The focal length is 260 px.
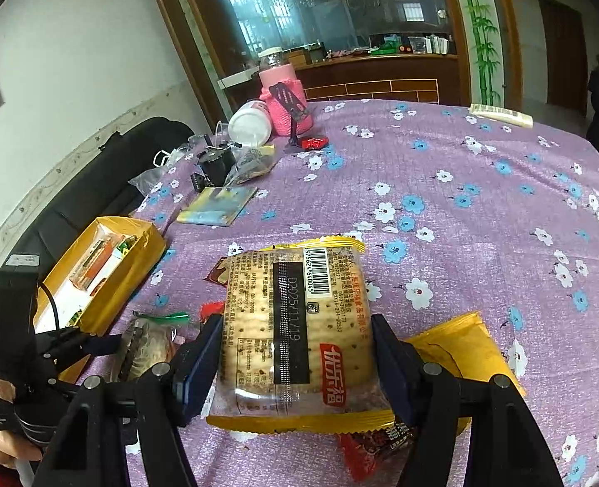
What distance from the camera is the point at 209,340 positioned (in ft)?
0.306

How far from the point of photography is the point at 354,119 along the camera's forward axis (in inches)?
17.87

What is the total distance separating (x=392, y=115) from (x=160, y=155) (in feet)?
3.902

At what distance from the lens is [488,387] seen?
0.060m

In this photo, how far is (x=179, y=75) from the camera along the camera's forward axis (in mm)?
1380

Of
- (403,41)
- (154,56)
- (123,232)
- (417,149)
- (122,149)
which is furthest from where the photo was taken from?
(154,56)

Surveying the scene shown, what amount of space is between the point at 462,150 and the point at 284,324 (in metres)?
0.353

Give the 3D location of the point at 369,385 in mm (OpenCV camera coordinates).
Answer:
(29, 58, 91)

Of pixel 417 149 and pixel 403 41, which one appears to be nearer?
pixel 417 149

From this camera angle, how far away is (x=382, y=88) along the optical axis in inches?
35.31

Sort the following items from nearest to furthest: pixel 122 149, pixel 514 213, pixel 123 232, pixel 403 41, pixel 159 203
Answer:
pixel 514 213 → pixel 123 232 → pixel 159 203 → pixel 403 41 → pixel 122 149

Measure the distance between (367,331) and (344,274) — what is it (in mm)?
30

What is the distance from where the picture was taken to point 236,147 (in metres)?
0.366

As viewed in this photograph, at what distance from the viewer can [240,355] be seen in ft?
0.330

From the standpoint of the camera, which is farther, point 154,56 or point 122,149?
point 154,56

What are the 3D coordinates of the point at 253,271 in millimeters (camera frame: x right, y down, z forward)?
(-23, 14, 127)

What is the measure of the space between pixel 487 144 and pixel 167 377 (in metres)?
0.441

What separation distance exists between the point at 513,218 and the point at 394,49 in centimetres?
107.3

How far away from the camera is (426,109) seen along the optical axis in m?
0.413

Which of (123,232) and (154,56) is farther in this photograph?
(154,56)

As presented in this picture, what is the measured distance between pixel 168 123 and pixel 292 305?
152.5 cm

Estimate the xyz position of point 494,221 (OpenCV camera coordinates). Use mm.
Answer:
(198, -24, 207)

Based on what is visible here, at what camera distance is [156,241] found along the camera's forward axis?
29.5 cm
